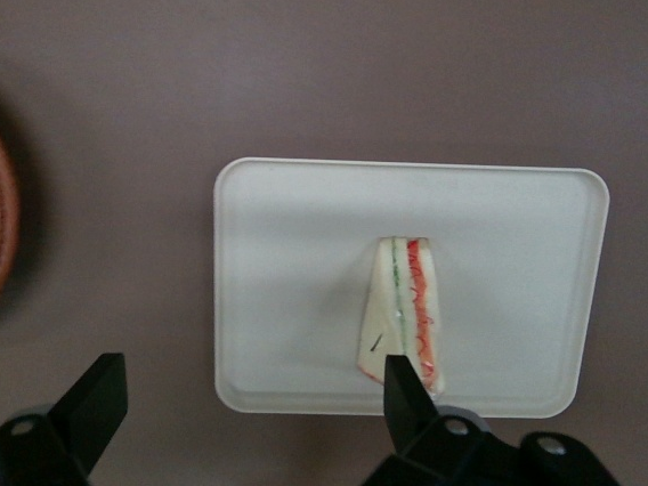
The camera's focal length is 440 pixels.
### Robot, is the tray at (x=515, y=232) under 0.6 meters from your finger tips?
yep

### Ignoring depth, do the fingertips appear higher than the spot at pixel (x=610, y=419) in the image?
yep

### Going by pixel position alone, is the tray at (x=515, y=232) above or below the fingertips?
above

